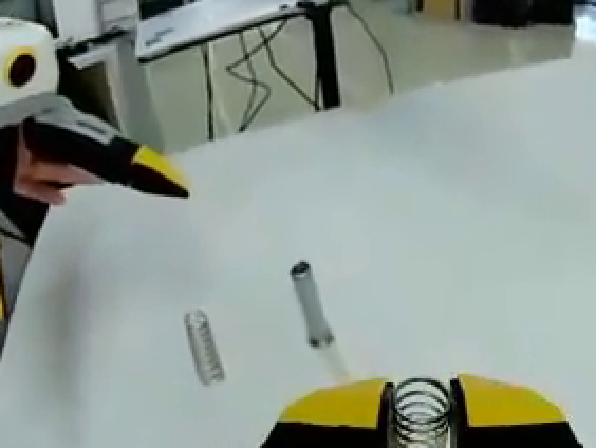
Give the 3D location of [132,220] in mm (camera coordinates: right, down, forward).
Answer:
(-173, -1, 442)

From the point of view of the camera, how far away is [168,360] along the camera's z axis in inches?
10.92

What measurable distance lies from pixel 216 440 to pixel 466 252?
0.209m

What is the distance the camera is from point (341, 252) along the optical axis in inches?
13.18

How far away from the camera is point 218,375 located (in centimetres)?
25.9

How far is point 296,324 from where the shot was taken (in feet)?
0.929

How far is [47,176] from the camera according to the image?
31.8 cm

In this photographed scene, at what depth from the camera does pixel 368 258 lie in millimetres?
322

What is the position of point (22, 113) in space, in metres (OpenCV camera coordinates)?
(-0.196, -0.069, 0.261)

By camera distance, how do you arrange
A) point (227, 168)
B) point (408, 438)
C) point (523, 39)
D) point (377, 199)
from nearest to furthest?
point (408, 438)
point (377, 199)
point (227, 168)
point (523, 39)

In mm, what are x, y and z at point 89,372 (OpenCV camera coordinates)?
(-150, 103, 277)

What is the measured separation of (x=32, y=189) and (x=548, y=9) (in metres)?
5.362

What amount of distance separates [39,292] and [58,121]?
0.559 ft

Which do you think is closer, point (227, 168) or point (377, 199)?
point (377, 199)

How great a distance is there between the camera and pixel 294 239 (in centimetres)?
36.2

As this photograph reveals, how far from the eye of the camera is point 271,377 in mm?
251

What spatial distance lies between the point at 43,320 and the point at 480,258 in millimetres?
355

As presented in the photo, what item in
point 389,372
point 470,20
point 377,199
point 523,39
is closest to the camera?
point 389,372

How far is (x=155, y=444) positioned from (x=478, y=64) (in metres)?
3.620

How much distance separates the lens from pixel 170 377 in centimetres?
26.5

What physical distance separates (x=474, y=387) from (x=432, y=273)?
202mm

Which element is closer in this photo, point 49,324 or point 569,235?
point 569,235

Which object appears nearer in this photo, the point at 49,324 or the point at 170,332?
the point at 170,332
